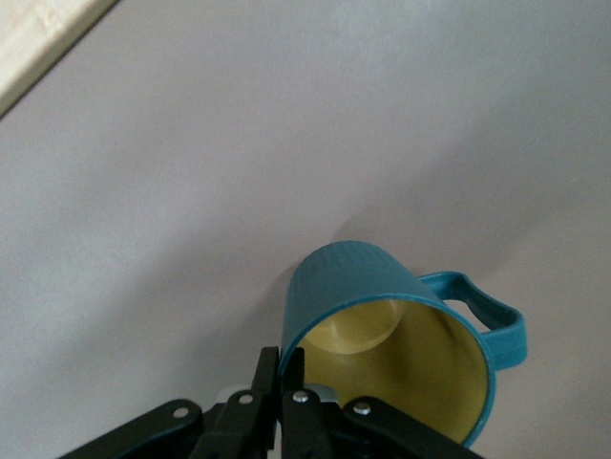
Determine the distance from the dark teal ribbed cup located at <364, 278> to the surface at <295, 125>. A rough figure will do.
14 centimeters.

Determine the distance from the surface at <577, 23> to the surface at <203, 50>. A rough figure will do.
24 centimeters.

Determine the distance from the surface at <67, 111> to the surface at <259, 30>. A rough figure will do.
14 centimeters.

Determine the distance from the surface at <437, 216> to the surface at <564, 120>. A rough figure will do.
10 centimeters.

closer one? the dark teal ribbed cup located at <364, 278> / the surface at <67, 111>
The dark teal ribbed cup located at <364, 278>.

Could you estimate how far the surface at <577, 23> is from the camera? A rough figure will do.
23 centimeters.

